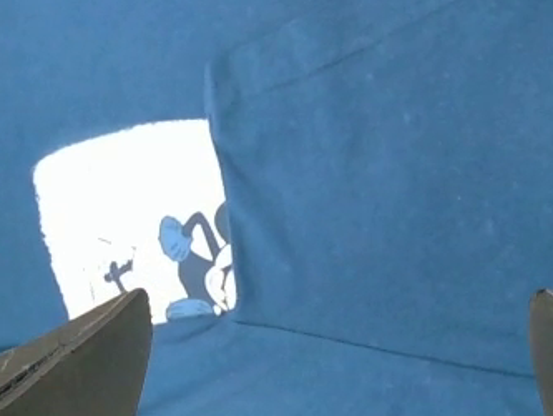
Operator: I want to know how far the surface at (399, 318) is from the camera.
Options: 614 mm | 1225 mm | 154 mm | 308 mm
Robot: 308 mm
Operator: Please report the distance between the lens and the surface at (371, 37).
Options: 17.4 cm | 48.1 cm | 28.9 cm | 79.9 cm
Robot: 28.9 cm
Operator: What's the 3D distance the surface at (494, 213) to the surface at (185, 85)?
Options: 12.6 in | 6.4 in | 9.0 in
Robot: 6.4 in
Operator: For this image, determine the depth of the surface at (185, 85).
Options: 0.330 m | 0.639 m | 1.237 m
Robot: 0.330 m
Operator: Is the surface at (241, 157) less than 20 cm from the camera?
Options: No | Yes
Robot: No
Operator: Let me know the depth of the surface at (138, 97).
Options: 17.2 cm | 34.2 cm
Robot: 34.2 cm
